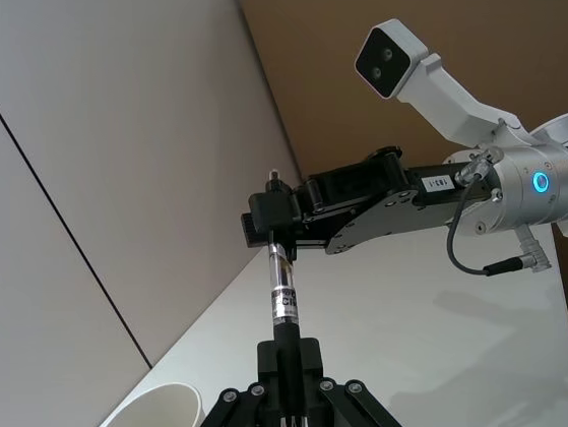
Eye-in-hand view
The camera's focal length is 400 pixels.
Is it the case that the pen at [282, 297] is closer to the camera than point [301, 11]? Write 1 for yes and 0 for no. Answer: 1
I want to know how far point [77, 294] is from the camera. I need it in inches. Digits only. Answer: 19.4
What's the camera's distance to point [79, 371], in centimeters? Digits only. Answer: 48.5
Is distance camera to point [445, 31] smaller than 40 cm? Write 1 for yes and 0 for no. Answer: 0
